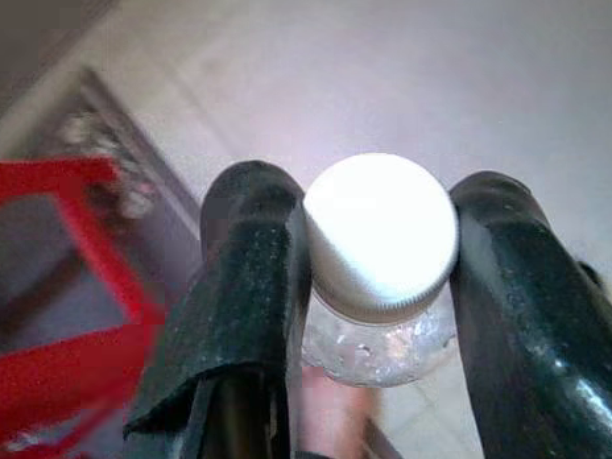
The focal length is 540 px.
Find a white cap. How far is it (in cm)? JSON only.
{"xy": [381, 219], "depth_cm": 8.8}
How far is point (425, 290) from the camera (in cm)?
8.4
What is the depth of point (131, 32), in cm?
83.7
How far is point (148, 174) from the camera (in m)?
0.802
